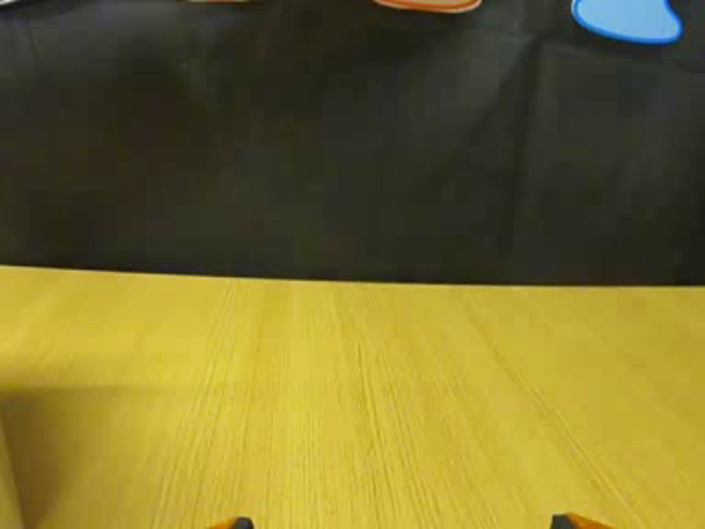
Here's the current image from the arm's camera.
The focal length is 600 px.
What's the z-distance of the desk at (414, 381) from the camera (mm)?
441 millimetres
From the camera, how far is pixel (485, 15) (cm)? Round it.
54 centimetres
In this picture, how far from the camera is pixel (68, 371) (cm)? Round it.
40 centimetres
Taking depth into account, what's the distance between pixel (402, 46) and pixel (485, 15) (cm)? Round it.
10 centimetres
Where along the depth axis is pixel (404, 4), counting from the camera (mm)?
529 millimetres
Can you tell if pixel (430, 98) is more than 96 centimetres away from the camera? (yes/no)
no
